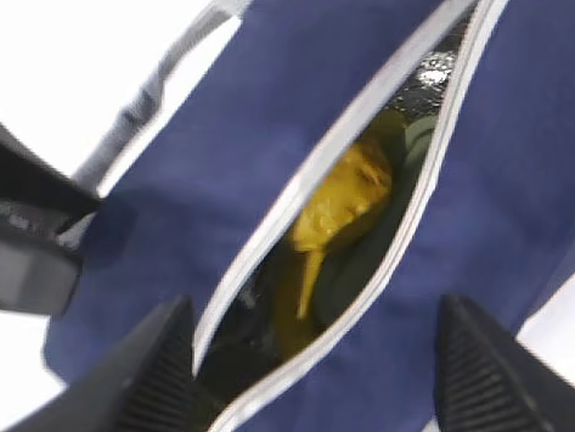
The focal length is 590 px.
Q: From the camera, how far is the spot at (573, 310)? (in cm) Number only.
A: 34.5
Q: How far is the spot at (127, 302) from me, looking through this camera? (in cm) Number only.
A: 21.7
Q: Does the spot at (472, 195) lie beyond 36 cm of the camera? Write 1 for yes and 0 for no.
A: 0
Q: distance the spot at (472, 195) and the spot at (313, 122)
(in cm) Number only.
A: 5.9
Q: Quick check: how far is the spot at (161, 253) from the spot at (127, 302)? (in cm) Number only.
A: 2.1
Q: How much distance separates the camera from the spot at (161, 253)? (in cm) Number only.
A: 21.7
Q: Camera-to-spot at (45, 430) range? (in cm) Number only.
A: 7.6
